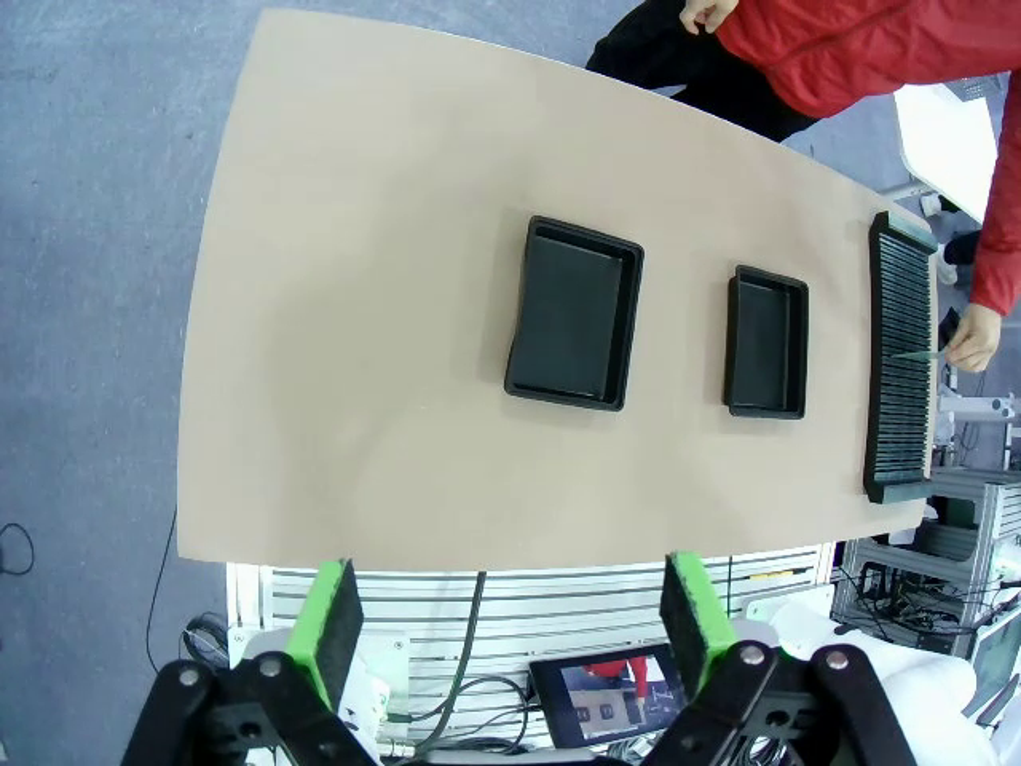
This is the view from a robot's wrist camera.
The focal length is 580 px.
Question: Between the long black ribbed rack near (902, 248) and the tray near (579, 272), how far is it, in cm?
Answer: 63.9

Question: Width of the tray near (579, 272) please. In cm, please.
Answer: 12.8

Question: which one closer to camera, the long black ribbed rack near (902, 248) or the tray near (579, 272)?
Answer: tray

Question: What's your best estimate of how long the tray near (579, 272) is, in cm?
Answer: 18.9

